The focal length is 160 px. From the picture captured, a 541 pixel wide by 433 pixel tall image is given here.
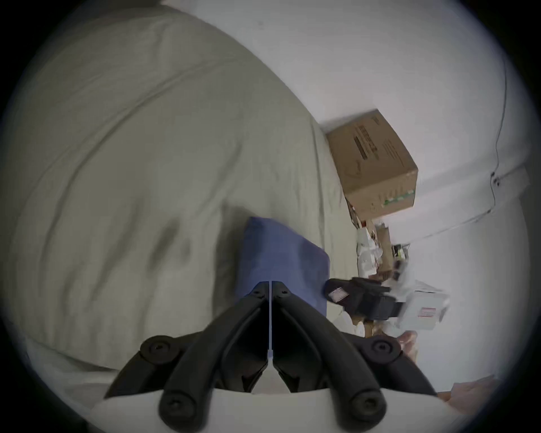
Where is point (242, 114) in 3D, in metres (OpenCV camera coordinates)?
(-0.061, -0.221, 0.297)

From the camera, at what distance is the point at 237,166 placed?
244 mm

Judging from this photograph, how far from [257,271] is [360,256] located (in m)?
0.799

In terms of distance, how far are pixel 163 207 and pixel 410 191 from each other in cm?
124.9

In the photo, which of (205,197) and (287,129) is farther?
(287,129)

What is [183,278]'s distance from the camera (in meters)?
0.138

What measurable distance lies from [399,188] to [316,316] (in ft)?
3.576

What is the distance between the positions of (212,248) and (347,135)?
1229mm

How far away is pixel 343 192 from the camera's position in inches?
35.49

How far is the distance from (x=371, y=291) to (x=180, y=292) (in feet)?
0.784

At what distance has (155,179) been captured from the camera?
13.9cm

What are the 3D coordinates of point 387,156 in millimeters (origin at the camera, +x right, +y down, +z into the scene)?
(711, -373, 768)

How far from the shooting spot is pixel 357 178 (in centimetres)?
87.3

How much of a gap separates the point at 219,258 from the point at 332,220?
45.5 cm

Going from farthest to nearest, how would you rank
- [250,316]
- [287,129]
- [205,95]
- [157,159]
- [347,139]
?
[347,139] → [287,129] → [205,95] → [157,159] → [250,316]

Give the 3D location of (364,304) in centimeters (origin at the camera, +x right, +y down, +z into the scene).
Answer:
(13.2, 12.4, 17.9)

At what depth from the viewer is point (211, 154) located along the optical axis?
208 mm

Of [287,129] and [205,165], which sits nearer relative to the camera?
[205,165]

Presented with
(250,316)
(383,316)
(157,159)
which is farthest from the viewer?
(383,316)

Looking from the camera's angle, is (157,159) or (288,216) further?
(288,216)

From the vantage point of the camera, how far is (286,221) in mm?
306

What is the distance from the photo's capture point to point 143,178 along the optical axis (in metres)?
0.128

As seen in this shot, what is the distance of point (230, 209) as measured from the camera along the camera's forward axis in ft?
0.692
